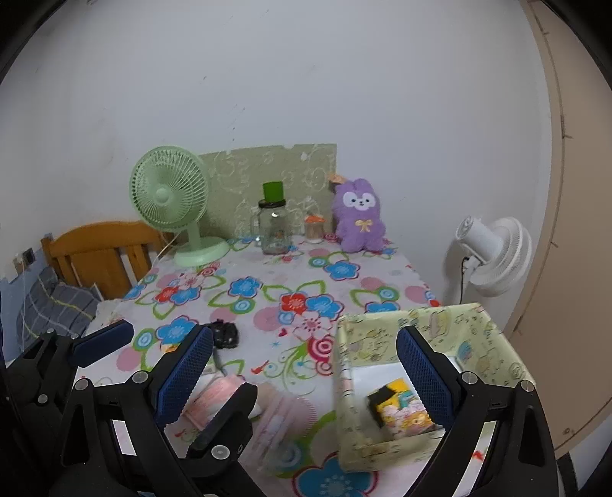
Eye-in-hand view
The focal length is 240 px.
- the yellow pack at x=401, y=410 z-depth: 19.8 centimetres
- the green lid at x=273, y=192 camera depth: 55.9 centimetres
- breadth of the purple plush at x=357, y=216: 13.4 centimetres
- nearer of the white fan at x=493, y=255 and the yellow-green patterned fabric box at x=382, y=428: The yellow-green patterned fabric box
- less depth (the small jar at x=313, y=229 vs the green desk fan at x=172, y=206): The green desk fan
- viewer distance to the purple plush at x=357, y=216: 60.0 centimetres
